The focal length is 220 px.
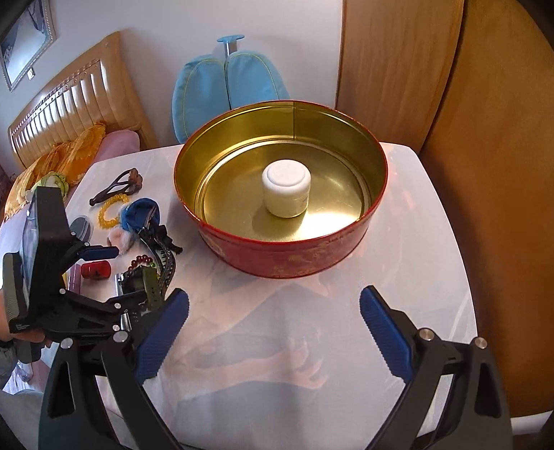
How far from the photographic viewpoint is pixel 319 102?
1013 mm

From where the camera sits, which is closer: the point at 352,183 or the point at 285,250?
the point at 285,250

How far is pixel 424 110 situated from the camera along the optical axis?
0.321 m

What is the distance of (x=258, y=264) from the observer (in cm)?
22.0

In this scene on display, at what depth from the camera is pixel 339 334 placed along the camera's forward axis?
20.9cm

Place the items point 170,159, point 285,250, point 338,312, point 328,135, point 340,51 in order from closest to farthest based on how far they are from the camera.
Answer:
1. point 285,250
2. point 338,312
3. point 328,135
4. point 170,159
5. point 340,51

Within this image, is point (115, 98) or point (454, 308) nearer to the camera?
point (454, 308)

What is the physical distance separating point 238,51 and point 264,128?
0.486 metres

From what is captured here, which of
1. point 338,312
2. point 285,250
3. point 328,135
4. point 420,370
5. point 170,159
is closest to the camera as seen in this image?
point 420,370

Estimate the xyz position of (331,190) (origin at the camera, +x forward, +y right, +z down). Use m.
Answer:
(0.316, 0.080, -0.050)

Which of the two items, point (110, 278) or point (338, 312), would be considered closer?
point (338, 312)

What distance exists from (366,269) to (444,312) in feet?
0.419

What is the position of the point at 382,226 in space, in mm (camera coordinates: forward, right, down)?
(281, 146, 2)

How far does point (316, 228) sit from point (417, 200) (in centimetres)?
18.4

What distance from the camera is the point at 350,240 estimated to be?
8.48 inches

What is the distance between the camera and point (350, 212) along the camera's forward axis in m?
0.291

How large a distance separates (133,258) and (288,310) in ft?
0.749

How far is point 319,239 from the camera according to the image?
0.180 meters

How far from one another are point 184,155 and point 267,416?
1.065 ft

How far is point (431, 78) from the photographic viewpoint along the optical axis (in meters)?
0.269

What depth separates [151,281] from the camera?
21.7 centimetres

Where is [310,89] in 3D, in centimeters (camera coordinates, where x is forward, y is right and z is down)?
(94.8, 17.1, -68.3)

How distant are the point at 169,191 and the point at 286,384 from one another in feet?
1.075
